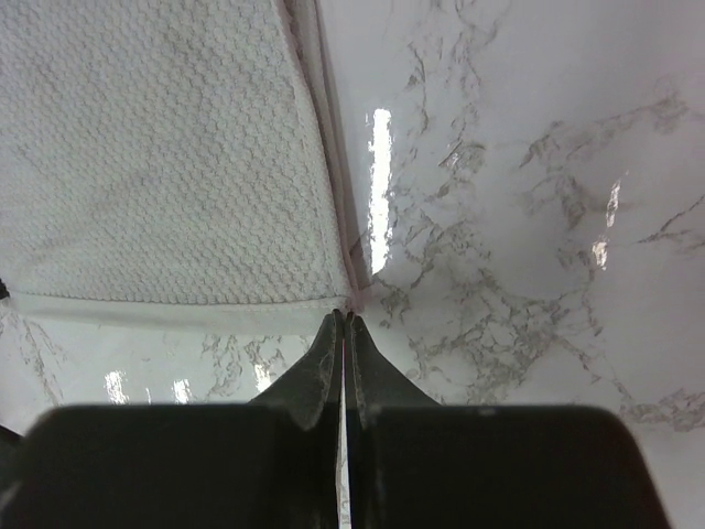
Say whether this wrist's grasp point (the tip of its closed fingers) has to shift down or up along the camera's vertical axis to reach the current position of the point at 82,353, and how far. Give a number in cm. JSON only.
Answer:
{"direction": "down", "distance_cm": 3.1}

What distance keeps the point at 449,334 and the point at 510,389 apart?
2.7 cm

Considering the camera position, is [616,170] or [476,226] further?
[476,226]

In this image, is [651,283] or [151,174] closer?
[651,283]

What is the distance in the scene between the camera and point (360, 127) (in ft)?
0.445

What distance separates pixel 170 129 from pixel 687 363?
18.4 cm

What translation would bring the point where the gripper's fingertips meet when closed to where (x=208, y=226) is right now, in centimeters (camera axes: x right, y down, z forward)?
(-5.4, -3.6, 2.0)

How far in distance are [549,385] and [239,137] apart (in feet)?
0.437

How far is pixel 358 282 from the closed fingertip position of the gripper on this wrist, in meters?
0.017

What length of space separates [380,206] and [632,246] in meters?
0.073

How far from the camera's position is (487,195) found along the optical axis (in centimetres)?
12.6

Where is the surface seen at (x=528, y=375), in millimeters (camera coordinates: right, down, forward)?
(58, 36, 139)

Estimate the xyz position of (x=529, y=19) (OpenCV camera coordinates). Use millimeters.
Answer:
(45, -62, 108)

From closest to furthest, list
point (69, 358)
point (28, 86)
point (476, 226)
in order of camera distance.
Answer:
point (476, 226), point (28, 86), point (69, 358)

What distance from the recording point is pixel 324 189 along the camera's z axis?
14.4cm

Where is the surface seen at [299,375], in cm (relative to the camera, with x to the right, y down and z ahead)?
(-1.1, 2.4, 9.3)

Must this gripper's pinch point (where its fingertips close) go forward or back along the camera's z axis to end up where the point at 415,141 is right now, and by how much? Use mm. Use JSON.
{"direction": "back", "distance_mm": 19}

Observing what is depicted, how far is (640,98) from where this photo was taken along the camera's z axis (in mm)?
104

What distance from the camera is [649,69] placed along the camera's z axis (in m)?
0.101

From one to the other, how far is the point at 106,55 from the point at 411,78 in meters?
0.120

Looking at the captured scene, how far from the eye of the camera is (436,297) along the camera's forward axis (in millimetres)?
144

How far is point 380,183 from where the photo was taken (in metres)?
0.139

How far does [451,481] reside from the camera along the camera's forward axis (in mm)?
30

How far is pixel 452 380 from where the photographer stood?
0.152m

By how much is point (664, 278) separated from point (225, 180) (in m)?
0.143

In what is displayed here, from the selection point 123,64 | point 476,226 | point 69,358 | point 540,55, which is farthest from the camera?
point 69,358
